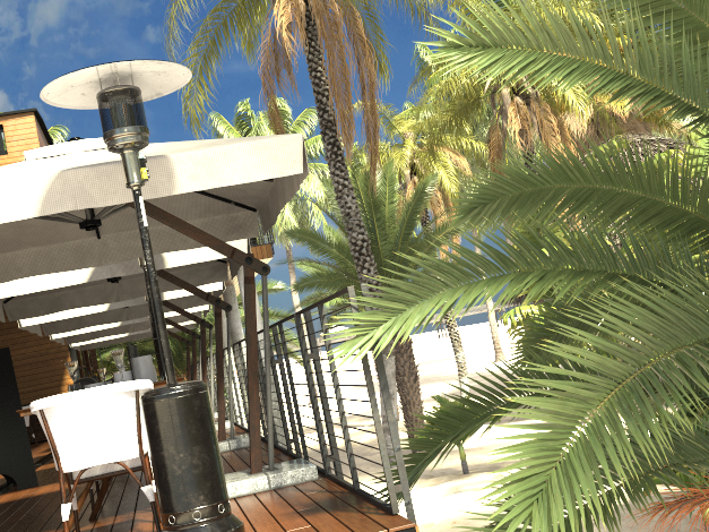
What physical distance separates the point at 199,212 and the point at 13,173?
2213 mm

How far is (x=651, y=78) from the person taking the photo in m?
3.94

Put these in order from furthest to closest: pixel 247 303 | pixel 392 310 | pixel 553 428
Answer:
pixel 247 303
pixel 392 310
pixel 553 428

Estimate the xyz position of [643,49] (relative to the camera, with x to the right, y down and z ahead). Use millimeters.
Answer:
(1128, -845, 3922)

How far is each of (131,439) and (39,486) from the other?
5.09 m

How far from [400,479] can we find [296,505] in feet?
3.28

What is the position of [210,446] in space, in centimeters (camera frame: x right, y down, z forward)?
(-63, 80, 442)

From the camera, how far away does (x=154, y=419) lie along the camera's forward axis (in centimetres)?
438

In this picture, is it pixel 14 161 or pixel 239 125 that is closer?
pixel 14 161

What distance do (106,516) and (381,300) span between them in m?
2.86

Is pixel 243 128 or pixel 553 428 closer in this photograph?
pixel 553 428

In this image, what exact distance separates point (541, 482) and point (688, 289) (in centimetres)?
99

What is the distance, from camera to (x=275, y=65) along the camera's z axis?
69.8 ft

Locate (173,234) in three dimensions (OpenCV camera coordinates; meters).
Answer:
(-1.35, -0.23, 7.42)

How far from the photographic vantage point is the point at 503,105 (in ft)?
73.0

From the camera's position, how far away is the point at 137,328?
17.2 meters

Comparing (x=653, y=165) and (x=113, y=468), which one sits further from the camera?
(x=113, y=468)

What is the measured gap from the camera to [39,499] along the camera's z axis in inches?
323

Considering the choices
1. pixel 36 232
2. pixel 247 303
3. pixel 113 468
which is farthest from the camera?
pixel 36 232

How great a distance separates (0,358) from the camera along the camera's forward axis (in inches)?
394

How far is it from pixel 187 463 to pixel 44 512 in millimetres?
3315

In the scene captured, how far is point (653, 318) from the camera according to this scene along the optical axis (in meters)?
3.15

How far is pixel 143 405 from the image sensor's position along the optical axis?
4.43 m
